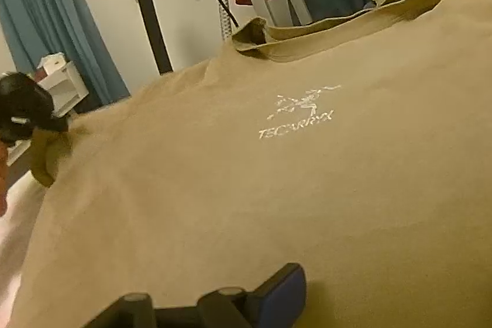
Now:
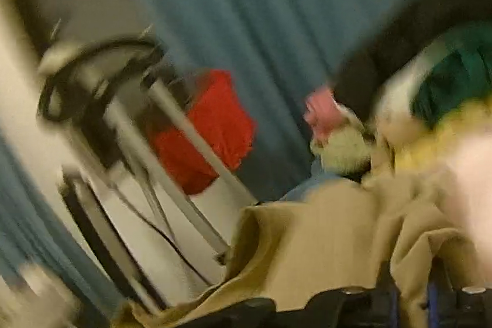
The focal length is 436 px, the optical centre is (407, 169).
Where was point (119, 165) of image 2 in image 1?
out of view
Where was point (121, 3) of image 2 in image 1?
out of view
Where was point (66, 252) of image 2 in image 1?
[91, 46]
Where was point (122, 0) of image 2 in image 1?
out of view
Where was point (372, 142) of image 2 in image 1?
hidden
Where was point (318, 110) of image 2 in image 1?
out of view
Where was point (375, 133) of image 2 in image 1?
out of view
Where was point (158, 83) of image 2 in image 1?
out of view
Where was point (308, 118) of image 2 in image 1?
out of view
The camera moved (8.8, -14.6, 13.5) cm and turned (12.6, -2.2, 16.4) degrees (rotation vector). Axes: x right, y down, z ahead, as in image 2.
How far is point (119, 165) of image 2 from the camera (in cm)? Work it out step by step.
Match in image 1: out of view, so can't triangulate
Depth ≈ 135.4 cm
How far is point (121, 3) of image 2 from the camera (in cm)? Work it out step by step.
Match in image 1: out of view, so can't triangulate
Depth ≈ 128.8 cm
